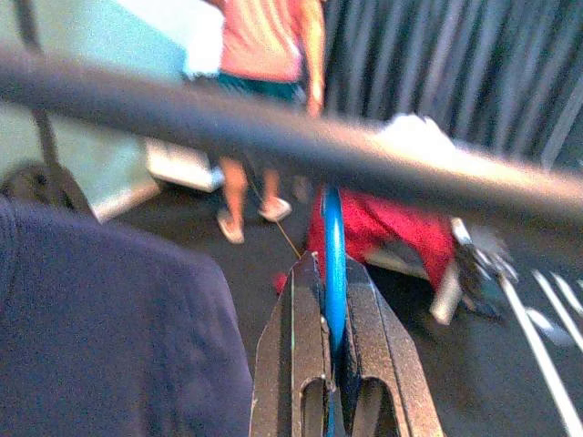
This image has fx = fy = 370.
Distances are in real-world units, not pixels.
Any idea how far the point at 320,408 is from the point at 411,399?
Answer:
16 millimeters
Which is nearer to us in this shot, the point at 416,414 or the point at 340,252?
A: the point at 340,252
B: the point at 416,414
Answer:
B: the point at 416,414
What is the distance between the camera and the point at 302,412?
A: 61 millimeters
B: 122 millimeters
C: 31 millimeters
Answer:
A: 61 millimeters
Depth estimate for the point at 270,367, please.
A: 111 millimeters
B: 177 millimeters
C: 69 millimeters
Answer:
C: 69 millimeters
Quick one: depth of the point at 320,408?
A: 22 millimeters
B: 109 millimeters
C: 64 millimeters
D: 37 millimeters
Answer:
C: 64 millimeters
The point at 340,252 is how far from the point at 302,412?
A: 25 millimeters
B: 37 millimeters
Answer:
B: 37 millimeters
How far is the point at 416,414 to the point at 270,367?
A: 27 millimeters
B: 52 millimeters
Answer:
A: 27 millimeters
